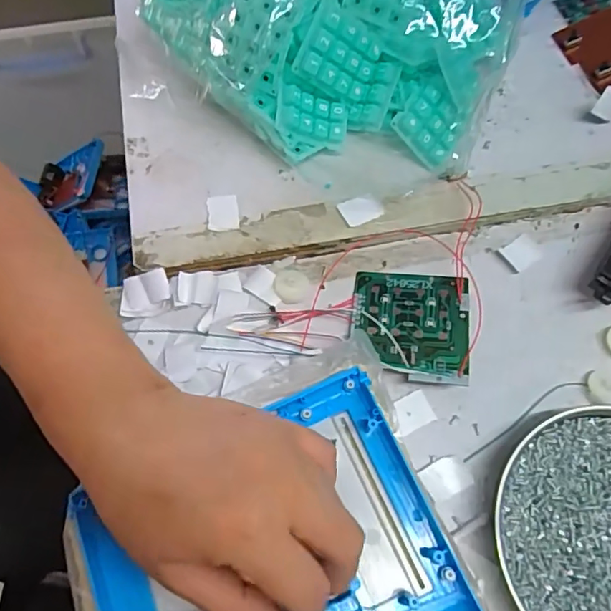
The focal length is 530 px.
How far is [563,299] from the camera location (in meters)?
0.36

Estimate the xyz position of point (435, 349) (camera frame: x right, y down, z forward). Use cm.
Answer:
(8.0, 2.7, 33.3)

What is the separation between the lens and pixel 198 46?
1.158 feet

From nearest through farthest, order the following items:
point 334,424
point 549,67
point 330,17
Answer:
point 334,424
point 330,17
point 549,67

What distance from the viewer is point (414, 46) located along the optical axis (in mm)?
365

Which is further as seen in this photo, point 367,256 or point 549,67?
point 549,67

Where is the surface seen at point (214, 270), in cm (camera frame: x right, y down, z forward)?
(-6.2, -2.4, 36.0)

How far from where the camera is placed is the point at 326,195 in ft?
1.23

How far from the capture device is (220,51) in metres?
0.35

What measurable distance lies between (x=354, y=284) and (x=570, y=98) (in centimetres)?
22.8

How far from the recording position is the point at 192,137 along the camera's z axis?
1.269ft

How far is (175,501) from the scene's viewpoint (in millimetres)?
212

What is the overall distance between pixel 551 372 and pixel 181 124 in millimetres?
307

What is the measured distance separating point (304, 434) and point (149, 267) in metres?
0.16

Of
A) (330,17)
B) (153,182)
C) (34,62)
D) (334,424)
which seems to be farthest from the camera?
(34,62)

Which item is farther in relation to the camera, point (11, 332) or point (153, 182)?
point (153, 182)

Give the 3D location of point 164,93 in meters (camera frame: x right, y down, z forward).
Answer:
(-0.105, -0.158, 0.391)

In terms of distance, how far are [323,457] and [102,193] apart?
0.94 metres

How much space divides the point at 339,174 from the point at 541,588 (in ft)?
0.91

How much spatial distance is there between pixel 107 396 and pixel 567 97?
0.39 meters

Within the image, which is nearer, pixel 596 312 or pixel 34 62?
pixel 596 312

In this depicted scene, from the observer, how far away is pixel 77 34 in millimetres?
852

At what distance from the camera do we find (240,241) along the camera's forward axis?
0.36m
